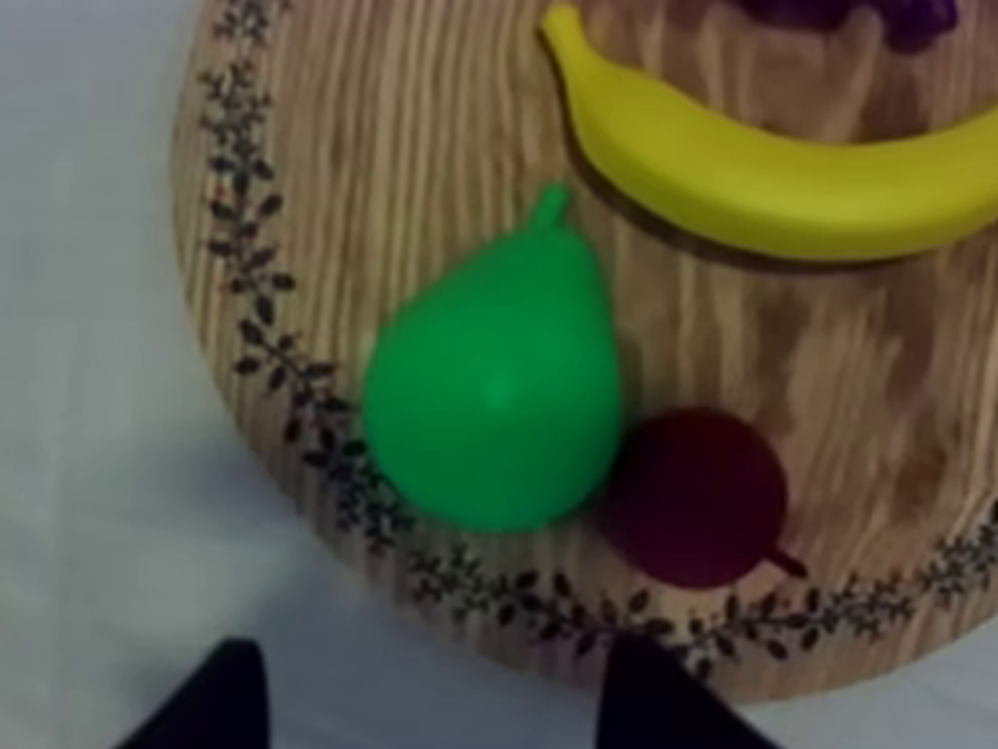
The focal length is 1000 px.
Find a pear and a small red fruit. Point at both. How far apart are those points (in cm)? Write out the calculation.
Pear: at (495, 395), depth ≈ 24.9 cm
Small red fruit: at (693, 492), depth ≈ 26.0 cm
Difference in the image plane ≈ 6.0 cm
Depth difference = 26.0 − 24.9 = 1.1 cm
Total distance = √(difference in the image plane² + depth difference²) = √(6.0² + 1.1²) = 6.1 cm
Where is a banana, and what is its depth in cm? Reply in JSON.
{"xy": [819, 181], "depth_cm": 24.1}
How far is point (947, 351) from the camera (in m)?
0.278
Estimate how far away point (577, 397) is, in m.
0.252
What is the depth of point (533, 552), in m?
0.307
